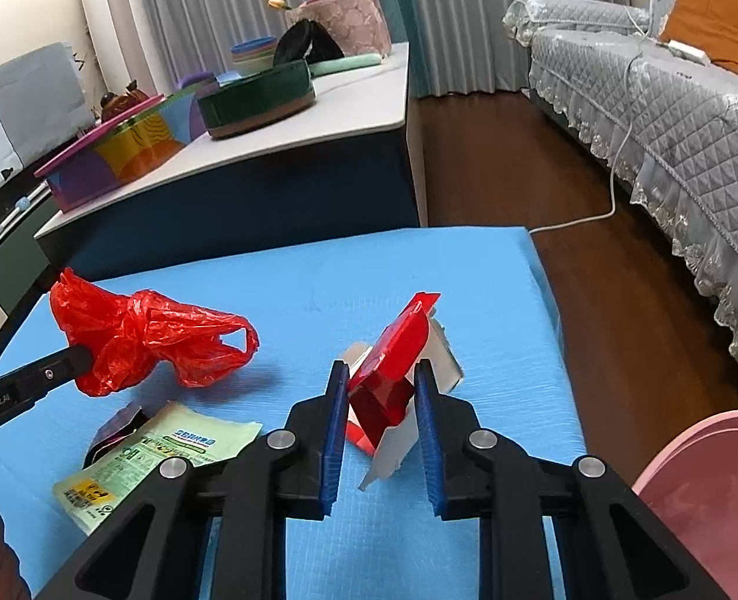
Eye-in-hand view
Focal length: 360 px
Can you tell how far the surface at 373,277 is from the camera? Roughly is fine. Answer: about 276 millimeters
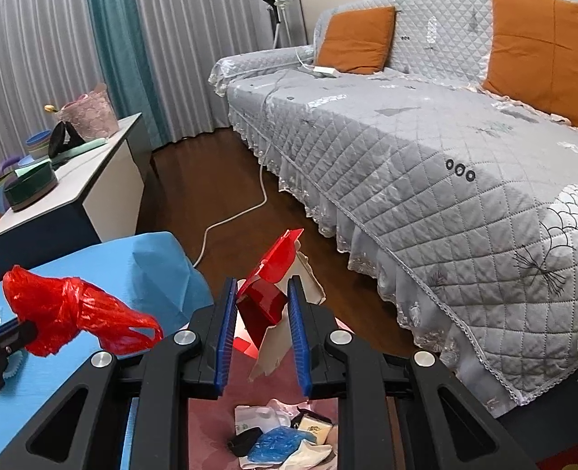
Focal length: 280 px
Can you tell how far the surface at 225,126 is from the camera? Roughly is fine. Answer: about 2140 millimeters
